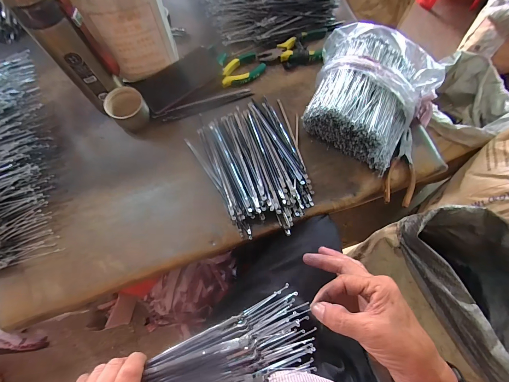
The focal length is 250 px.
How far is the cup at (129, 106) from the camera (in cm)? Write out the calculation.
Endpoints: (110, 91), (145, 126)
True span ~ 8.8 cm
Span in pixels = sqrt((145 - 110)**2 + (126 - 91)**2) = 49 px
Distance from the camera = focal length * true span / span in pixels = 250 * 8.8 / 49 = 44.9 cm
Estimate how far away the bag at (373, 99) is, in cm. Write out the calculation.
Endpoints: (395, 29), (347, 155)
True span ~ 23.7 cm
Span in pixels = sqrt((395 - 347)**2 + (155 - 29)**2) = 135 px
Distance from the camera = focal length * true span / span in pixels = 250 * 23.7 / 135 = 43.9 cm
